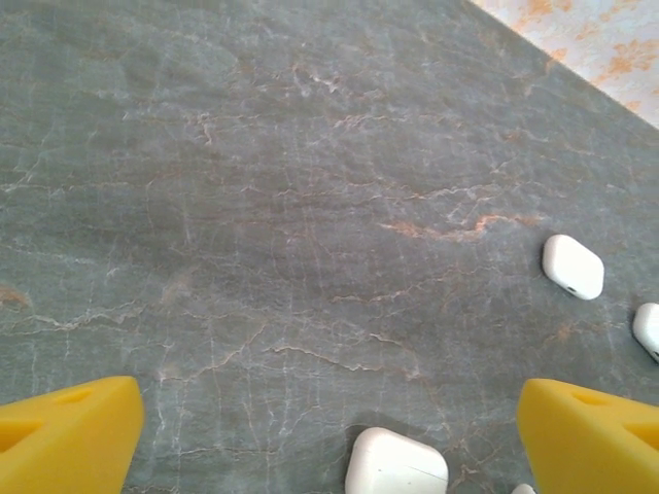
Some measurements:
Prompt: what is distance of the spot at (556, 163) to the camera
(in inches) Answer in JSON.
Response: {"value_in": 16.2}

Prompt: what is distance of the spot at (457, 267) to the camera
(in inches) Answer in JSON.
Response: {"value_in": 12.1}

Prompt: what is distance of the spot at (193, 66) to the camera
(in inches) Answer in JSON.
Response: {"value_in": 10.5}

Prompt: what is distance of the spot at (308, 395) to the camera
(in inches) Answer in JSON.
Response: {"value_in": 9.0}

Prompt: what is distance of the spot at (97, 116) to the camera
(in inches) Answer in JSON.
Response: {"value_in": 9.0}

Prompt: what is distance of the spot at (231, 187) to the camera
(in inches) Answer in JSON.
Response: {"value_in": 9.8}

